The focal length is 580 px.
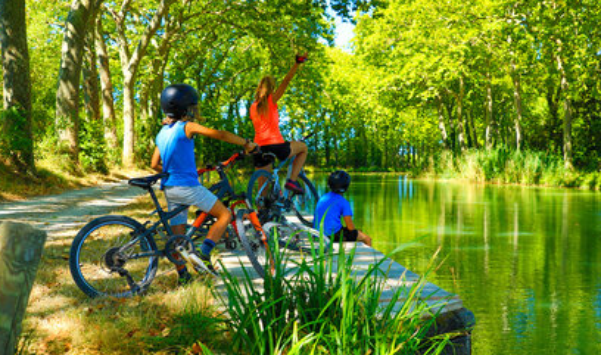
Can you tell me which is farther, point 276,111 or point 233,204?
point 276,111

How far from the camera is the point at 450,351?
388 centimetres

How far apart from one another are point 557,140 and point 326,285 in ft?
129

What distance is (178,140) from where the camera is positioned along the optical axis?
14.6ft

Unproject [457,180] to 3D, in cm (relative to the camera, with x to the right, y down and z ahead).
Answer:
(943, 17, 3411)

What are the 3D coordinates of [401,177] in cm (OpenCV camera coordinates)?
(784, 0, 4433)

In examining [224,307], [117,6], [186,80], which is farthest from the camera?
[186,80]

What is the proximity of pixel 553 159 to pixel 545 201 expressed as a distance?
9.89 metres

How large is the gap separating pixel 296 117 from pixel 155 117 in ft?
79.8

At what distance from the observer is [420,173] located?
4301cm

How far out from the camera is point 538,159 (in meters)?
27.4

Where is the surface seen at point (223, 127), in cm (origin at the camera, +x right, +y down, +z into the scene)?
(-419, -274, 3222)

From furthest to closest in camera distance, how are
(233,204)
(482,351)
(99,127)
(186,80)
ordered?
(186,80), (99,127), (233,204), (482,351)

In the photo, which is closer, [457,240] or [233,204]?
[233,204]

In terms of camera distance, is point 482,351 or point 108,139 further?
point 108,139

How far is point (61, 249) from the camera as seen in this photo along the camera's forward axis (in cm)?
628

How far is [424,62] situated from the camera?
101ft

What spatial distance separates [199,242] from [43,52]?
121ft

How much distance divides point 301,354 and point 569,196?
801 inches

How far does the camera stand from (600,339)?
16.2ft

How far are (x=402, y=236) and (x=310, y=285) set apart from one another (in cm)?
767

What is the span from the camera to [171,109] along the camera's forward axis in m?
4.51

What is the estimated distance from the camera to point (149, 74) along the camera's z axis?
30.8m
